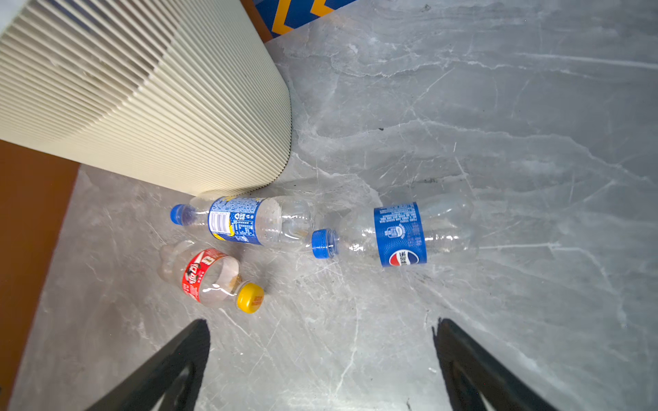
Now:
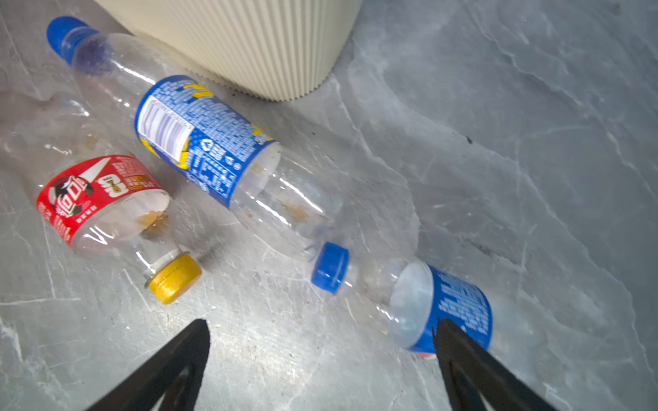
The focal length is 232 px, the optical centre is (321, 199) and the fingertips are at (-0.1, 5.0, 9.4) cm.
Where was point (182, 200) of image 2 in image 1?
[245, 261]
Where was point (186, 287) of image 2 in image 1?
[255, 297]
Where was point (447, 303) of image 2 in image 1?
[384, 217]
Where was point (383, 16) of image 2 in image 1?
[304, 108]
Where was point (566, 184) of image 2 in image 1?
[460, 107]
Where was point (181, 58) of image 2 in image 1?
[220, 192]
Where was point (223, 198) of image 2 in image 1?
[253, 237]
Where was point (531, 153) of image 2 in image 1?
[424, 108]
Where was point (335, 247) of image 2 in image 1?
[319, 230]
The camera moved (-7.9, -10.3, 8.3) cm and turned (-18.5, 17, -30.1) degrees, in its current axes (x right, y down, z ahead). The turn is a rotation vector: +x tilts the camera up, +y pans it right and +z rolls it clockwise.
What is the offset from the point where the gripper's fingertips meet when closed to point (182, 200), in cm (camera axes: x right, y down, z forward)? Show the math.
Match in image 1: (245, 261)
Lens distortion: small, but non-square pixels can throw off triangulation
Estimated depth ≈ 19.7 cm
Right of the camera = (x - centre x) * depth / focal length = (182 - 321) * 19.7 / 232 = -11.8 cm
Down from the camera = (y - centre y) * depth / focal length = (200 - 199) * 19.7 / 232 = 0.1 cm
From the fingertips = (right, down, depth) - fingertips = (-11.8, 0.1, 19.7) - (-0.1, 5.0, 9.4) = (-11.7, -4.9, 10.3) cm
Is that point where the fingertips would close? no
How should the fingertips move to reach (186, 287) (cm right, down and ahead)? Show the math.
Match in image 1: (255, 297)
Lens distortion: small
Without the rotation = (255, 297) rotated by (18.5, -17, 30.1) degrees = (153, 160)
Shift in y = 160 - 287 = -127 px
Pixels from centre = 160 - 199 = -39 px
Depth = (focal length * move down - pixels from centre * move ahead) / shift = (232 * (-10.3) - (-39) * 8.3) / (-127) = (-2389.6 - (-323.7)) / (-127) = -2065.9 / (-127) = 16.3 cm
Right of the camera ≈ -9.5 cm
Down from the camera ≈ 5.8 cm
From the fingertips = (right, down, depth) - fingertips = (-9.5, 5.8, 16.3) - (-0.1, 5.0, 9.4) = (-9.4, 0.8, 6.9) cm
Is that point where the fingertips would close? no
